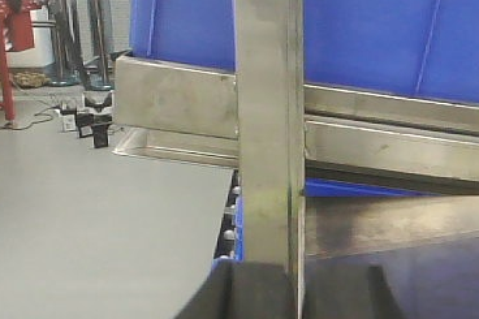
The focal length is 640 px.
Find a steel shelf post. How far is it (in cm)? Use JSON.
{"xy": [267, 69], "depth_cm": 59.1}
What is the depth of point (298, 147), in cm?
61.7
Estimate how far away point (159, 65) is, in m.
0.642
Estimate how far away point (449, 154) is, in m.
0.638
